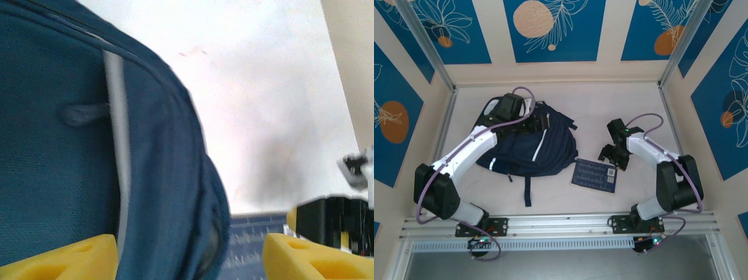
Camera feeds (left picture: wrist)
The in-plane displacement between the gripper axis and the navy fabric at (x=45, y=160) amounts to 3 inches to the left and 0 inches up.
